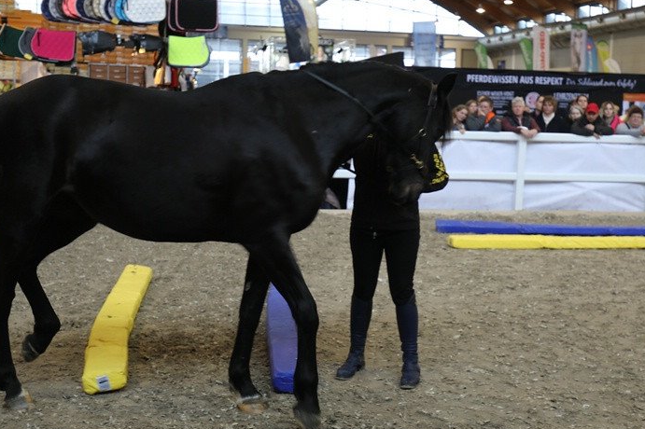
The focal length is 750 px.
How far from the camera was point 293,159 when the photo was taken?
3241mm

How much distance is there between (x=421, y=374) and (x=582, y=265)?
322 centimetres

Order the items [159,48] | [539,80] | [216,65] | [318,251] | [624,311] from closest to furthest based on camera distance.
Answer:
1. [624,311]
2. [318,251]
3. [159,48]
4. [539,80]
5. [216,65]

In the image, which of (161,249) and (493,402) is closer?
(493,402)

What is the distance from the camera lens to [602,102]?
1179 centimetres

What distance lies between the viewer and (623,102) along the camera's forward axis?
39.1 ft

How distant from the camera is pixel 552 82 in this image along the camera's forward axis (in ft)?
38.3

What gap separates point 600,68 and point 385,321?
1860 centimetres

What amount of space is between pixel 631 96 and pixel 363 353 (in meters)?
9.65

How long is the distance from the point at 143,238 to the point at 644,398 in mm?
2479

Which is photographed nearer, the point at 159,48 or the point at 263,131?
the point at 263,131

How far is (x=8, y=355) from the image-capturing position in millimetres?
3446

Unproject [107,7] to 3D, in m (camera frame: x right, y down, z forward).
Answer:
(-2.94, -2.85, 10.40)

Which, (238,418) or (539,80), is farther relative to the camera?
(539,80)

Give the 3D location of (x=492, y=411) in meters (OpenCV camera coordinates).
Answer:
(0.78, 0.90, 3.39)

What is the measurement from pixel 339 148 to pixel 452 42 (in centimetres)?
3656

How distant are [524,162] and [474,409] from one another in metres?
6.45

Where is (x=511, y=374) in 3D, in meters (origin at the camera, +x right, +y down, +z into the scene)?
(1.00, 0.84, 3.89)

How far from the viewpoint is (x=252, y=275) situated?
11.3 feet

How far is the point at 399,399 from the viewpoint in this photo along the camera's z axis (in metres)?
3.54

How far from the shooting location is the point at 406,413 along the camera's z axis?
3370mm

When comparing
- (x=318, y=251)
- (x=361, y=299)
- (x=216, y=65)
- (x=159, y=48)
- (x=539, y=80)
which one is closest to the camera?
(x=361, y=299)

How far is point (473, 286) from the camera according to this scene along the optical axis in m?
5.77
